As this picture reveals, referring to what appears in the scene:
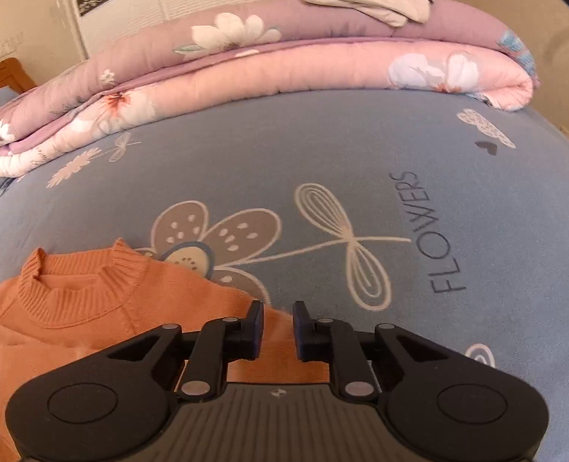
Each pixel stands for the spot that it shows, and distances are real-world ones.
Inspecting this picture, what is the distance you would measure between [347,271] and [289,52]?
0.422 m

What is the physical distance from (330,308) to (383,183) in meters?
0.144

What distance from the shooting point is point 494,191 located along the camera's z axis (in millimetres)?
232

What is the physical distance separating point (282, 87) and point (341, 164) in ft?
0.877

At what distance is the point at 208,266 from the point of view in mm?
220

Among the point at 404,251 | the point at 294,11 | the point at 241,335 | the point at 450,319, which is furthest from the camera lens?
the point at 294,11

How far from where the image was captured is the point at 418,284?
177 mm

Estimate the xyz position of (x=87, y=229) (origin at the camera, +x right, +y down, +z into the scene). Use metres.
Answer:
(-0.249, -0.005, 0.287)

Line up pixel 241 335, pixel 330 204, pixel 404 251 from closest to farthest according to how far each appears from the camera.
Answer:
pixel 241 335 → pixel 404 251 → pixel 330 204

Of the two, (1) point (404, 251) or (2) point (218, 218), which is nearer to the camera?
(1) point (404, 251)

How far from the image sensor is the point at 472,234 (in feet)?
0.651

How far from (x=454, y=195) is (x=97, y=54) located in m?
0.711

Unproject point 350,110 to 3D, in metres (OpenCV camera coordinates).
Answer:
(0.101, -0.184, 0.388)

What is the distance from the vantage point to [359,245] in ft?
0.686

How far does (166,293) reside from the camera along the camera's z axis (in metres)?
0.200

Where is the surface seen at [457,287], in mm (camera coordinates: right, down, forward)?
(126, 39, 169)

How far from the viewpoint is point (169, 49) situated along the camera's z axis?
410 millimetres

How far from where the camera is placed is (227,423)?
0.042 meters

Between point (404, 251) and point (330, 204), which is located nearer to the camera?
point (404, 251)

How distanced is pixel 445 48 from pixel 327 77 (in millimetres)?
256

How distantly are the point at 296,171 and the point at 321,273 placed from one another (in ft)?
0.436

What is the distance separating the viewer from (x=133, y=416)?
1.55 inches

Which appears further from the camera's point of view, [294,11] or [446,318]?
[294,11]
